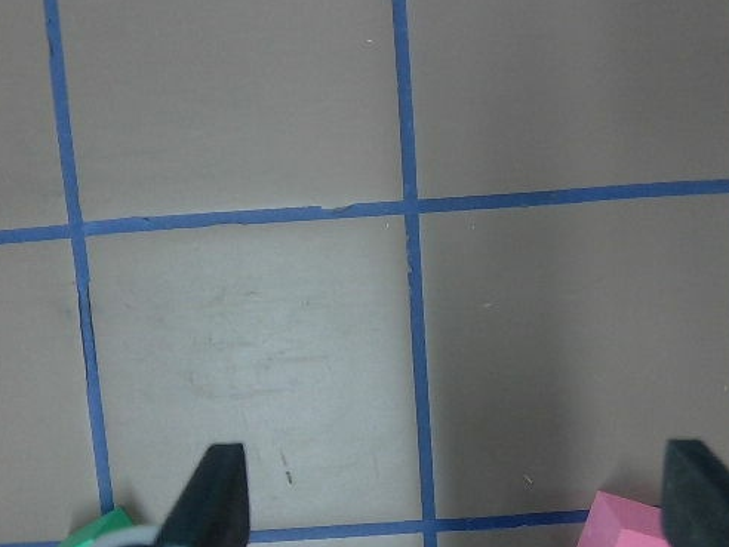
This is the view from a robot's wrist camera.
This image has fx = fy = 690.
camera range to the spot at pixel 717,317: 0.484 m
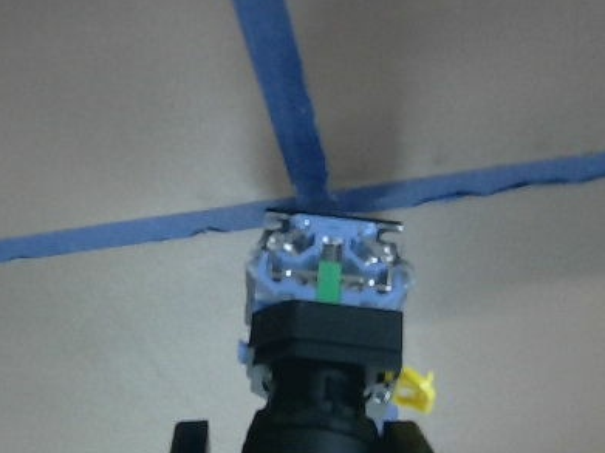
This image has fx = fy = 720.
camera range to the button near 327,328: 0.149 m
